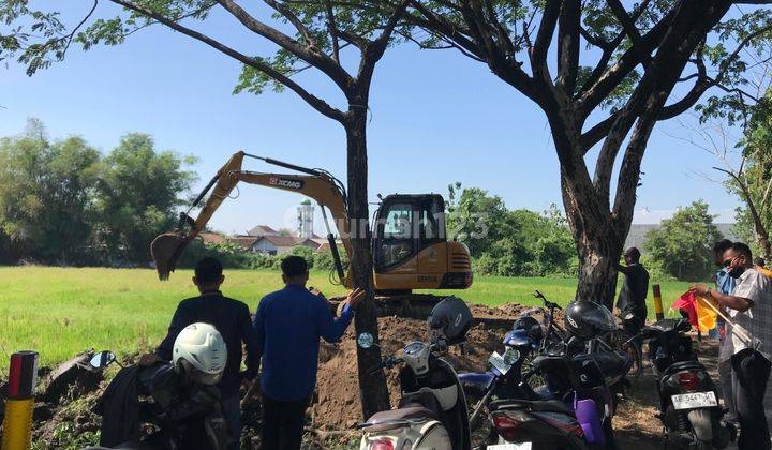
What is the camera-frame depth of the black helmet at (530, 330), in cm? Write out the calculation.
Opposite edges: (515, 320), (543, 336)
True size across the view ≈ 26.0 cm
Size in pixels = √((543 - 515)² + (336 - 320)²) = 32 px
Focal length ≈ 630 px
Depth = focal length · true size / size in pixels = 630 · 26.0 / 32 = 511.9 cm
